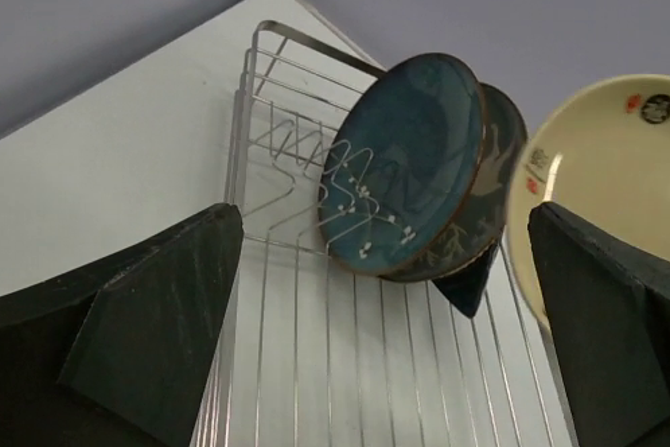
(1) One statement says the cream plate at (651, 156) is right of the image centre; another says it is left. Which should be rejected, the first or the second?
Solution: The second
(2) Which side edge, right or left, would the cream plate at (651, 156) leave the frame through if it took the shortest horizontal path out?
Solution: Right
